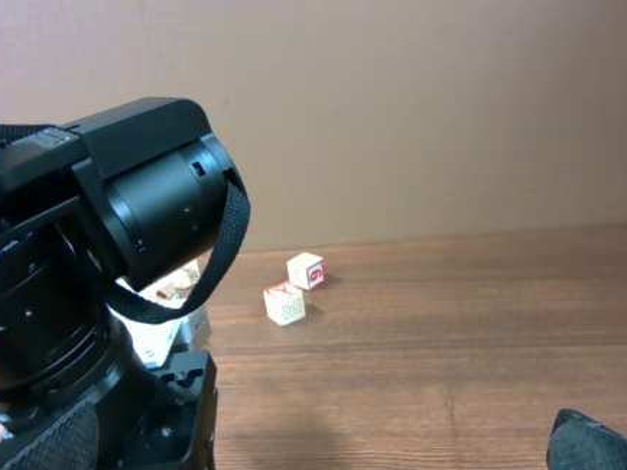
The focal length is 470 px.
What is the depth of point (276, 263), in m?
0.60
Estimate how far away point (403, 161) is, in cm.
58.4
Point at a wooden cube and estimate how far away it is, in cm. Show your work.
Location: (285, 301)
Endpoints: (265, 307), (304, 299)
Apparent size = √((304 − 265)² + (307 − 299)²) = 40 px
Actual size ≈ 4.0 cm
Depth = focal length × actual size ÷ apparent size = 470 × 4.0 ÷ 40 = 47.0 cm
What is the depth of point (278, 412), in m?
0.36
